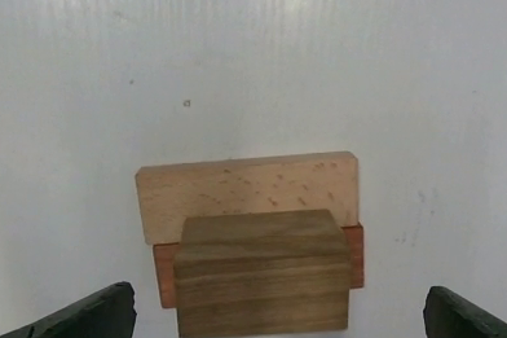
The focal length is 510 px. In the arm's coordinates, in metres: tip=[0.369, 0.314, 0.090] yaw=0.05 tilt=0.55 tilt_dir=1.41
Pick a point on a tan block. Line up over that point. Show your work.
Tan block: pixel (269, 273)
Going straight down, the gripper lands at: (273, 274)
Gap right in the picture ≈ -0.001 m
Gap up in the picture ≈ 0.000 m
Picture right, in the arm's axes = (cos(yaw), sin(yaw)) = (cos(0.05), sin(0.05)) = (0.999, 0.050)
Picture up, in the arm's axes = (-sin(yaw), cos(yaw)) = (-0.050, 0.999)
Move = gap right * picture right + gap up * picture up = -0.001 * (0.999, 0.050) + 0.000 * (-0.050, 0.999) = (-0.001, 0.000) m
New position = tip + move = (0.369, 0.314) + (-0.001, 0.000) = (0.368, 0.314) m
Length of the move = sqrt((-0.001)^2 + 0.000^2) = 0.001 m
Lined up already (within 0.02 m)? 0.001 < 0.02, so yes
